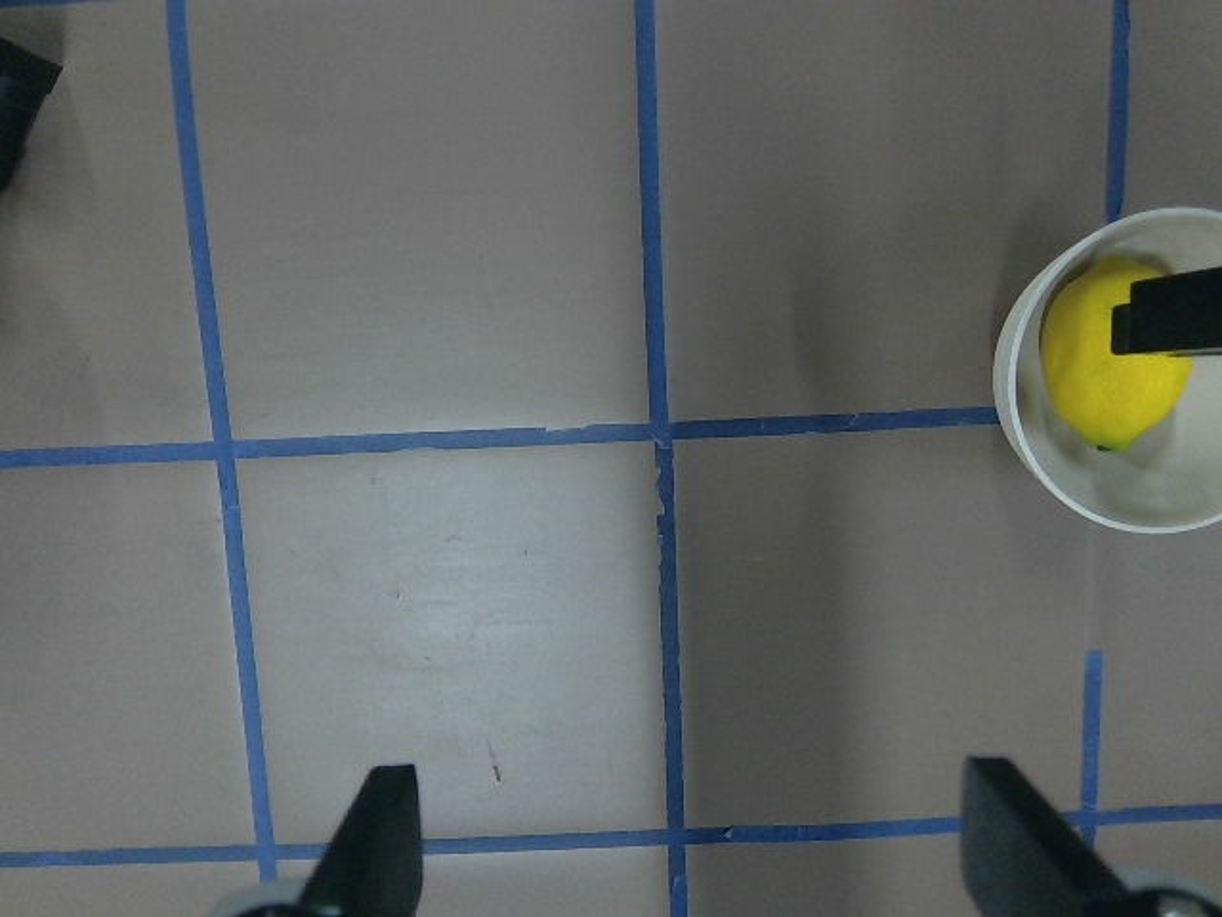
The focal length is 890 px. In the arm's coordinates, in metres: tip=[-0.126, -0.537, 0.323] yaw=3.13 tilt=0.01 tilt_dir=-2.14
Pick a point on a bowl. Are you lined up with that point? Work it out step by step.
Bowl: at (1125, 503)
Spot straight below the gripper: (639, 504)
Offset right in the image ≈ 0.242 m
Offset up in the image ≈ 0.002 m
Image right, in the arm's axes = (cos(yaw), sin(yaw)) = (cos(3.13), sin(3.13)) = (-1.000, 0.012)
Image up, in the arm's axes = (-sin(yaw), cos(yaw)) = (-0.012, -1.000)
Move = offset right × image right + offset up × image up = 0.242 × (-1.000, 0.012) + 0.002 × (-0.012, -1.000) = (-0.242, 0.001) m
New position = tip + move = (-0.126, -0.537) + (-0.242, 0.001) = (-0.368, -0.536) m
Distance to move = √((-0.242)² + 0.001²) = 0.242 m
Lined up (within 0.02 m)? 0.242 ≥ 0.02, so no
